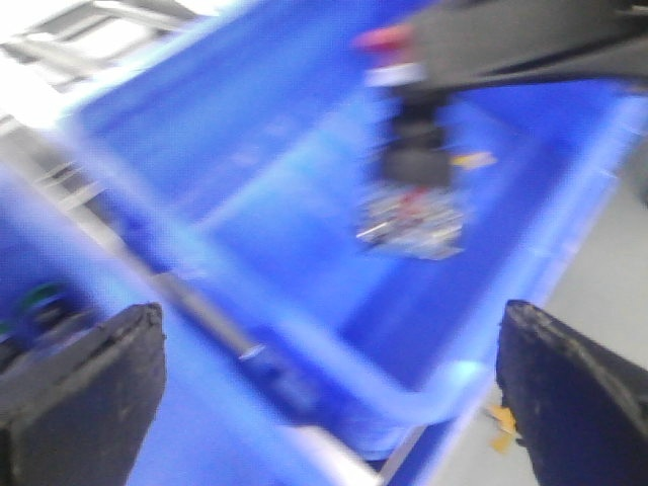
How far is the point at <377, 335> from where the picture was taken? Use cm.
44.8
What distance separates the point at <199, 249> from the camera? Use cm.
30.1
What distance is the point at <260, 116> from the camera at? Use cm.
54.7
